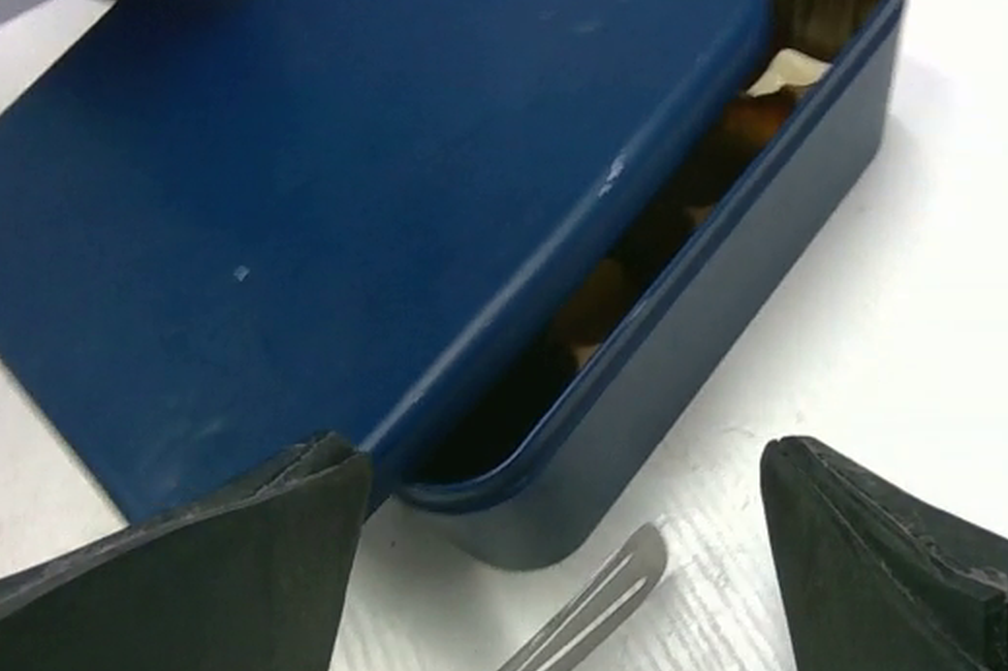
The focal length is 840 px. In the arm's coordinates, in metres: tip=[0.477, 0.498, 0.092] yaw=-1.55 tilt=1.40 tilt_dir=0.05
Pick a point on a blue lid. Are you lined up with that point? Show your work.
Blue lid: pixel (272, 223)
Where the gripper would land if it went straight down: (614, 564)
Error right in the image ≈ -0.070 m
Error up in the image ≈ 0.065 m
Image right, in the arm's axes = (cos(yaw), sin(yaw)) = (cos(-1.55), sin(-1.55)) = (0.021, -1.000)
Image up, in the arm's axes = (-sin(yaw), cos(yaw)) = (1.000, 0.021)
Move = error right * image right + error up * image up = -0.070 * (0.021, -1.000) + 0.065 * (1.000, 0.021) = (0.064, 0.071) m
Target = tip + move = (0.477, 0.498) + (0.064, 0.071) = (0.541, 0.569) m
Length of the move = sqrt(0.064^2 + 0.071^2) = 0.096 m
Lined up (within 0.02 m)? 0.096 >= 0.02, so no
